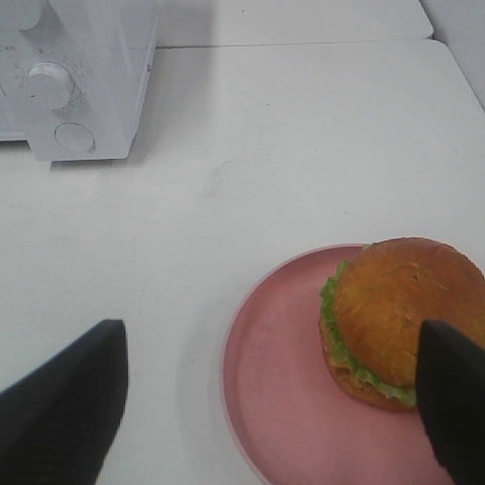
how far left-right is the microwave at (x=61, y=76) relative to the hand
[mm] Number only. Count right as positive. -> -174
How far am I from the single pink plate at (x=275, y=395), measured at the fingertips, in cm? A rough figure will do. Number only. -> 25
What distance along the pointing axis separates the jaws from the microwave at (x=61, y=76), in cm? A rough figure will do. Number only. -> 35
